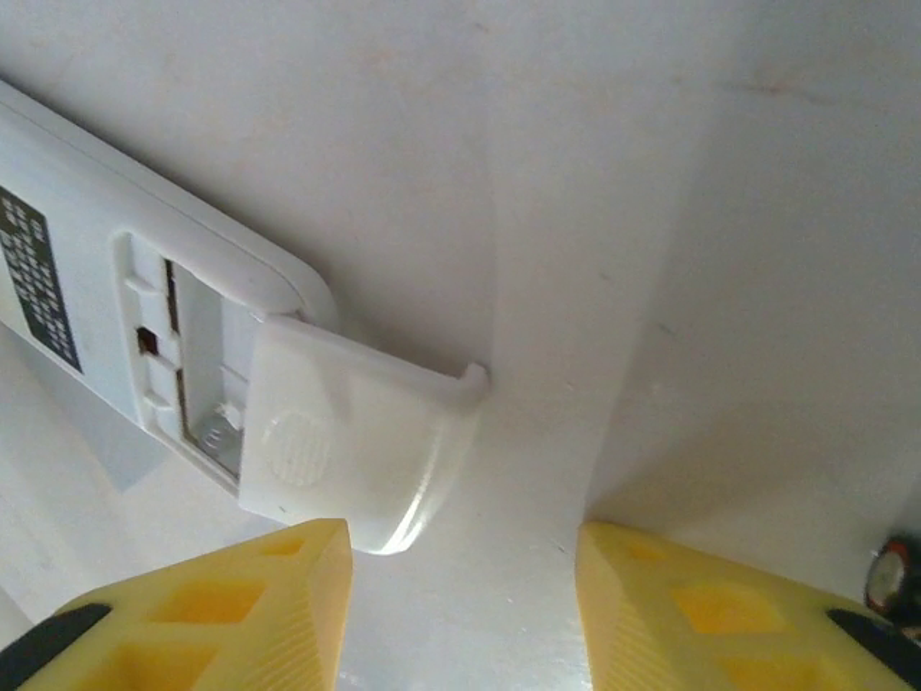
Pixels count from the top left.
### Which border of the image, left or right, is farther from the remote control at (101,274)?
right

### Which way should the camera pan to push the remote control at (101,274) out of the frame as quickly as possible: right or left?
right

### Would the small dark cylindrical battery at (895,576) take up more of the picture if it were relocated to the dark printed label at (29,274)'s position?
no

### Assuming they are the same real size, which would fill more of this camera's frame, the dark printed label at (29,274) or the small dark cylindrical battery at (895,576)?
the small dark cylindrical battery

### As the camera sees it, on which side, left or right, is the dark printed label at (29,274) free to be touched without a sideways swipe also catching the small dark cylindrical battery at (895,576)?
left

